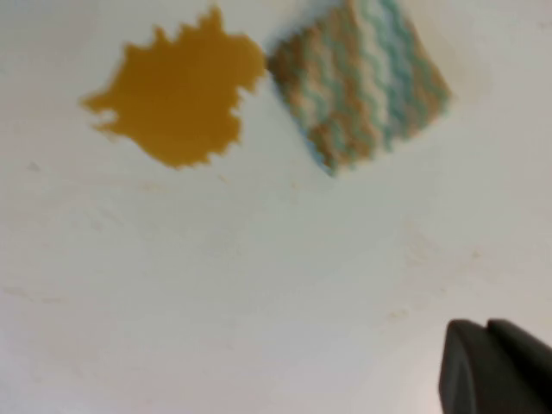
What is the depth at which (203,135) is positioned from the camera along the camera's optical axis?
37.6 centimetres

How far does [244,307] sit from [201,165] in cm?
10.8

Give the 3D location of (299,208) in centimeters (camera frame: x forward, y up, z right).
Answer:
(37.7, 0.3, 2.2)

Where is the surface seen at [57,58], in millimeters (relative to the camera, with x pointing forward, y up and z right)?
(377, 111, -152)

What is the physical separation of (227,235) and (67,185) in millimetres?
120

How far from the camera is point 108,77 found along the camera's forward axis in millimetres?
376

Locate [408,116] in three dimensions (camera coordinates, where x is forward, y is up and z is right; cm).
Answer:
(37.0, 6.9, 9.9)

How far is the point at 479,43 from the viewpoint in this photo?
1.232 ft

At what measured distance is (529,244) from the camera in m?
0.379

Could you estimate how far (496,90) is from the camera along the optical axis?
376 millimetres

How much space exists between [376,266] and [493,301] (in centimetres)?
8.9

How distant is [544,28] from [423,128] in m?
0.112

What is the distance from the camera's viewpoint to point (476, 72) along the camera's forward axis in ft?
1.232

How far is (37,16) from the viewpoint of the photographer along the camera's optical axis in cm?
37.9

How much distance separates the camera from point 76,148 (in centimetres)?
37.4

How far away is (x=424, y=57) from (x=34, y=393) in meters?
0.370

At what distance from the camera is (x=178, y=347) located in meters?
0.381

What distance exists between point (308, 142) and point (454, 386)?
0.931ft
